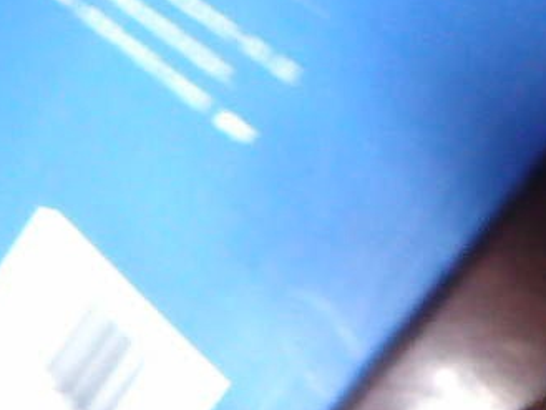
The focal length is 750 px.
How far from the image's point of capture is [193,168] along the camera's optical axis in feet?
0.464

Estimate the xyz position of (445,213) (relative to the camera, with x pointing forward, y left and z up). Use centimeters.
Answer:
(12.4, -2.7, -0.1)

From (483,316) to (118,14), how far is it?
3.55 inches

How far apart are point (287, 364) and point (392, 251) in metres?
0.026

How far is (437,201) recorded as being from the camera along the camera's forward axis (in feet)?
0.410

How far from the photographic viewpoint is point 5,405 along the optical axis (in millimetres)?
152

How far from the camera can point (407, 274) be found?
0.126m

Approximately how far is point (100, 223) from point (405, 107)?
63 millimetres

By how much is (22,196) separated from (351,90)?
0.241 ft

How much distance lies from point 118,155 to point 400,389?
0.069 m

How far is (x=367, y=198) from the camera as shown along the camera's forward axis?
5.07 inches

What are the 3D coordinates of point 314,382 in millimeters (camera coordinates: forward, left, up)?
(129, -7, -30)

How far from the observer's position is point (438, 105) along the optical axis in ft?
0.413

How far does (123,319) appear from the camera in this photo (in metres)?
0.144

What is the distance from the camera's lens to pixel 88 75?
0.502 feet

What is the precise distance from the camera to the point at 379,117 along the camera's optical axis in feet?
0.425

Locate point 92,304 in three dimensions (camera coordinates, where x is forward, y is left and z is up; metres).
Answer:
(0.147, 0.036, -0.020)

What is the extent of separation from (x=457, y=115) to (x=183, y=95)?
0.166 ft
